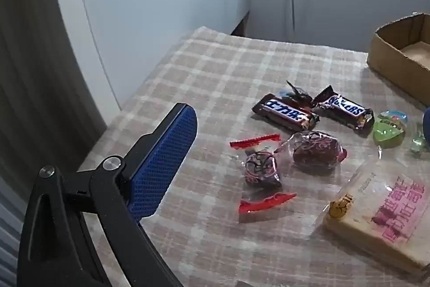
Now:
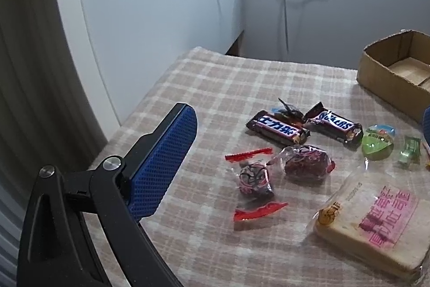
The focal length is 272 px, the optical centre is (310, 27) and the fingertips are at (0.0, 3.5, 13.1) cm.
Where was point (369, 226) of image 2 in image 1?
[383, 220]
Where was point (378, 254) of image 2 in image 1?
[391, 249]
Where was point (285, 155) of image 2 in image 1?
[294, 142]
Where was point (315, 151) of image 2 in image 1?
[325, 138]
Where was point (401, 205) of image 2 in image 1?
[415, 198]
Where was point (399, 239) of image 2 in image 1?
[413, 234]
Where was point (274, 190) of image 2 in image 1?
[282, 179]
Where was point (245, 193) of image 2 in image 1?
[251, 183]
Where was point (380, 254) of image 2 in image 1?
[392, 249]
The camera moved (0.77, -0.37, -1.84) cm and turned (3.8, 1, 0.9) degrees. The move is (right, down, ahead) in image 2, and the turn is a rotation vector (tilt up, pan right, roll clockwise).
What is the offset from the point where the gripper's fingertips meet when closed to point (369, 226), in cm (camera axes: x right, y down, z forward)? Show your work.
In image 1: (383, 220)
Lens distortion: too large to triangulate
Depth ≈ 18.4 cm
Right of the camera ≈ 5.1 cm
Down from the camera ≈ 17.1 cm
Offset = (right, down, depth) - fingertips = (5.1, 17.1, 18.4) - (0.0, 3.5, 13.1) = (5.1, 13.6, 5.3) cm
Would the fingertips close on that exact spot? no
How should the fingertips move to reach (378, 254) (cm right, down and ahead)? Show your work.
In image 1: (391, 249)
Lens distortion: too large to triangulate
Depth ≈ 16.4 cm
Right of the camera ≈ 5.7 cm
Down from the camera ≈ 19.1 cm
Offset = (right, down, depth) - fingertips = (5.7, 19.1, 16.4) - (0.0, 3.5, 13.1) = (5.7, 15.6, 3.3) cm
Would the fingertips close on that exact spot? no
